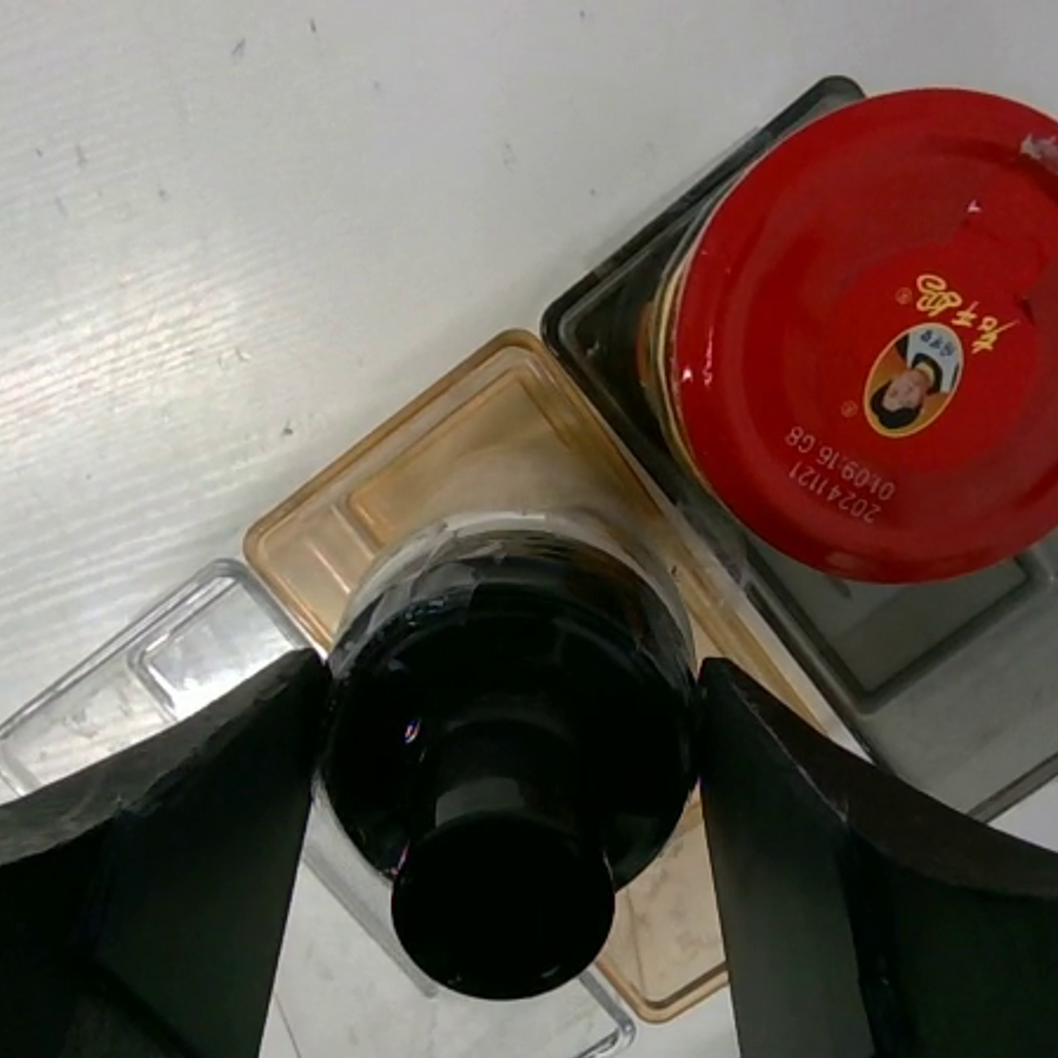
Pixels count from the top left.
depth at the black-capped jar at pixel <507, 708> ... 4.8 inches
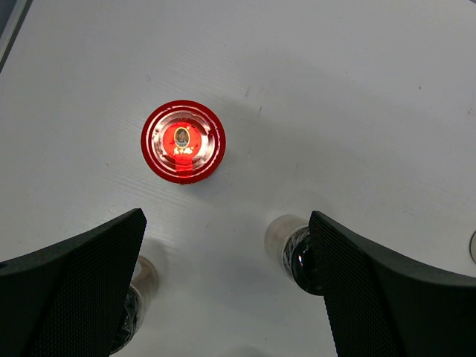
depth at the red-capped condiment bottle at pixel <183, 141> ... 8.9 inches
